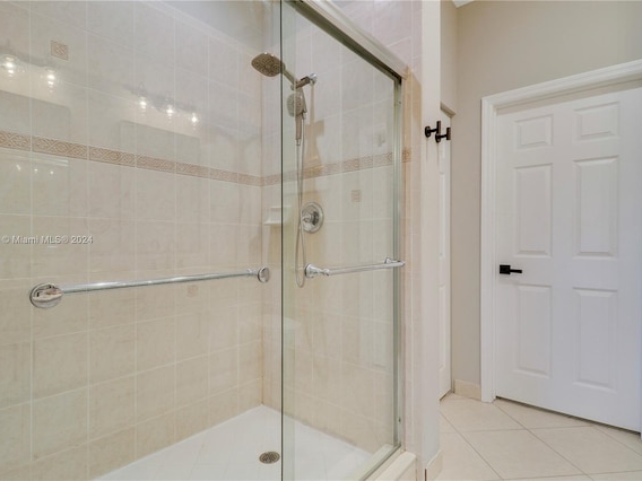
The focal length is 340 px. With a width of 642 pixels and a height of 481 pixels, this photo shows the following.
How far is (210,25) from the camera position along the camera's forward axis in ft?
5.47

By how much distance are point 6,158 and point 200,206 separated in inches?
28.5

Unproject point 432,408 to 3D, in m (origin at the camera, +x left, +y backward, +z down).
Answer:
(-0.49, -1.52, 0.74)

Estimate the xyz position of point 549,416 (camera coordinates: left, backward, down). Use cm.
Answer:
(-136, -207, 104)

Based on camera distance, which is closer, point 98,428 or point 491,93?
point 98,428

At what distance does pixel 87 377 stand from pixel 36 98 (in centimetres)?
105

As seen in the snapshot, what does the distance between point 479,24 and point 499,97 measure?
1.72 feet

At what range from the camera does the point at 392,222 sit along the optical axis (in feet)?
4.94

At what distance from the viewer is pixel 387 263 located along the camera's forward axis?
1449mm

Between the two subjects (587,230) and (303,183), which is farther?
(587,230)

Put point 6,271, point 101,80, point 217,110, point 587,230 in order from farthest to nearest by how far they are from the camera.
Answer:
1. point 587,230
2. point 217,110
3. point 101,80
4. point 6,271

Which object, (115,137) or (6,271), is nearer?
(6,271)

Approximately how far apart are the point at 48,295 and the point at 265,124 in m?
1.15

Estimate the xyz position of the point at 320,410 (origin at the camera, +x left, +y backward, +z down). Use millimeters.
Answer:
(4, -1392, 695)

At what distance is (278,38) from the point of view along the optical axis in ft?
4.25

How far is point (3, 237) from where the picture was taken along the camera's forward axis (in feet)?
3.58

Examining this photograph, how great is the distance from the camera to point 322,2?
1.19 metres

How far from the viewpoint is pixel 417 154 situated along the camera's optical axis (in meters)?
1.45

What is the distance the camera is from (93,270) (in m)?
1.30

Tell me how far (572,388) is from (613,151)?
1.37 metres

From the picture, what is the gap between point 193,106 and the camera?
1.61 m

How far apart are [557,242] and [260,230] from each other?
1.75 meters

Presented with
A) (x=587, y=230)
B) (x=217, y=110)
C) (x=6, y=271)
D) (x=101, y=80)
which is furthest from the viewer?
(x=587, y=230)
